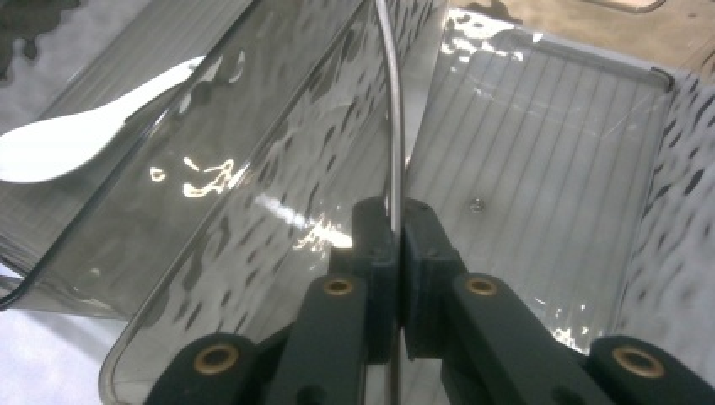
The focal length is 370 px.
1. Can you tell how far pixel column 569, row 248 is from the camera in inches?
6.9 in
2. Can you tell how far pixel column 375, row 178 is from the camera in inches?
7.8 in
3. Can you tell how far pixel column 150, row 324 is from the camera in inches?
4.1 in
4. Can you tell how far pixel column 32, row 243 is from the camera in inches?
7.7 in
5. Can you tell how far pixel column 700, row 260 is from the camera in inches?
5.1 in
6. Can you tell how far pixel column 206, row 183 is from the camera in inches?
6.5 in
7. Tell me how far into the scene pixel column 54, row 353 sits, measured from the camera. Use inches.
6.9 in
